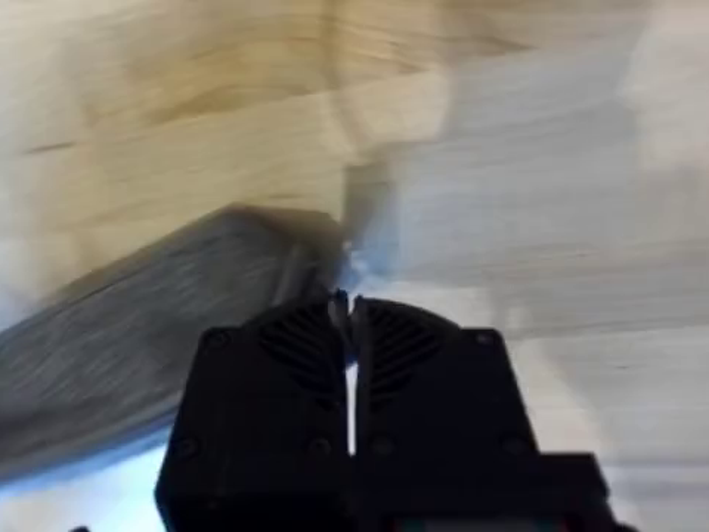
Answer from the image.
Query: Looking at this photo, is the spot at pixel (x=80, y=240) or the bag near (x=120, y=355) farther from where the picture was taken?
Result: spot at pixel (x=80, y=240)
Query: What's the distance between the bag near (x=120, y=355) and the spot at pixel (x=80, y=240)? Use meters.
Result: 0.088
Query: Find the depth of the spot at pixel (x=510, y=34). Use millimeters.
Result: 214
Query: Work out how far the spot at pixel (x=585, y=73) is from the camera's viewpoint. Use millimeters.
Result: 216
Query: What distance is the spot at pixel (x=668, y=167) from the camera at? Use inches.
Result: 8.9
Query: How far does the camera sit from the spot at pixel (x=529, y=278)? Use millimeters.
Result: 259
